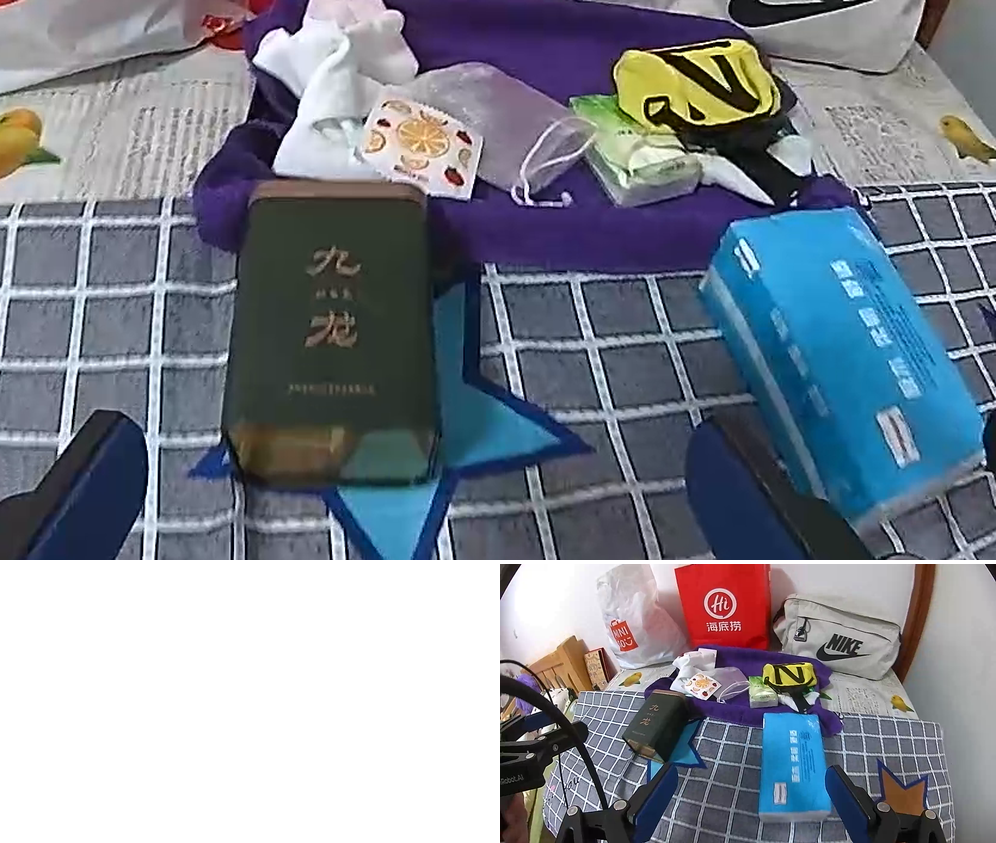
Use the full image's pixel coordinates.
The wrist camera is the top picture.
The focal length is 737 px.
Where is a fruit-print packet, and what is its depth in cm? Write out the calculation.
Location: (422, 145)
Edges: (365, 125), (477, 168)
Apparent size = sqrt((477 - 365)**2 + (168 - 125)**2) = 120 px
True size ~ 6.4 cm
Depth = focal length * true size / apparent size = 737 * 6.4 / 120 = 39.3 cm
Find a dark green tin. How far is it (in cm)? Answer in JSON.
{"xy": [336, 334], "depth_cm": 27.3}
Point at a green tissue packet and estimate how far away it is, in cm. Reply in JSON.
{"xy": [639, 154], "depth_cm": 39.6}
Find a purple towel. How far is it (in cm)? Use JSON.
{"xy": [548, 226], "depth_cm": 35.7}
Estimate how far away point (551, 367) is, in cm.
33.6
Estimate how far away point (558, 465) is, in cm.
30.4
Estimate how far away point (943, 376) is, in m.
0.27
